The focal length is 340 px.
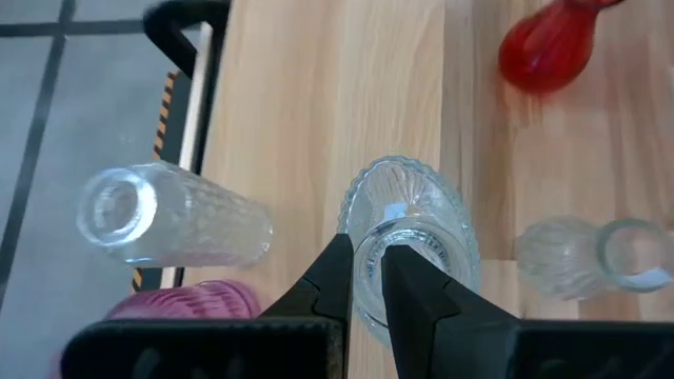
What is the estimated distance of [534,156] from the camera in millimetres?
297

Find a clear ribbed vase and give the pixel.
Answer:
[410, 241]

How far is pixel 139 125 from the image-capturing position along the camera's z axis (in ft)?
4.492

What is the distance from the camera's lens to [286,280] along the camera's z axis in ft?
0.857

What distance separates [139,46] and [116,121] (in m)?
0.346

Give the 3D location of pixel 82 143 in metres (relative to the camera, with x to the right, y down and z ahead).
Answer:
(-1.058, -0.201, 1.391)

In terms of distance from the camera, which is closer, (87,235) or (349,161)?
(87,235)

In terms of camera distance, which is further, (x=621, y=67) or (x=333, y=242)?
(x=621, y=67)

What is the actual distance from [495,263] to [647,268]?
0.381 feet

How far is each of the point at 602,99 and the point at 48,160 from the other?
181.0cm

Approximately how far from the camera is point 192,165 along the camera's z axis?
32.4 cm

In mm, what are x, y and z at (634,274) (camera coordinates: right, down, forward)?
(152, 42, 174)

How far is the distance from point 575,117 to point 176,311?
34.4 centimetres

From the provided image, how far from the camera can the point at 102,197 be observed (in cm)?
14.9

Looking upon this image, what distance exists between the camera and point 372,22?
29.7 cm

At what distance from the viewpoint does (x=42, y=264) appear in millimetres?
1297

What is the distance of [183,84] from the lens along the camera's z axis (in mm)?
1365

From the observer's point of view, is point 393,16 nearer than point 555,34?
No
